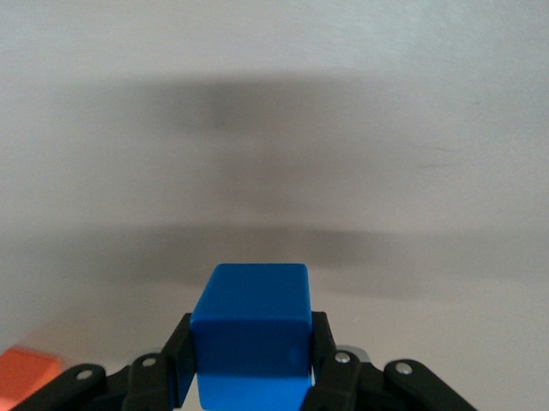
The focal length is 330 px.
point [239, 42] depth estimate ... 0.191 meters
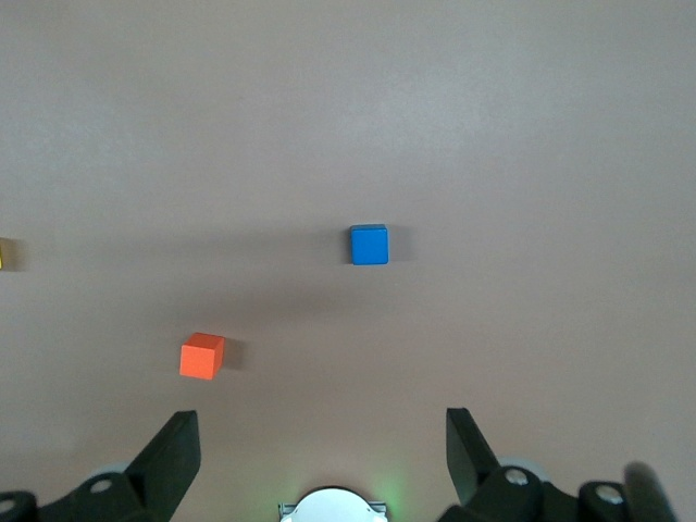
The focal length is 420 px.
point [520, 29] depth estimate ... 0.556 meters
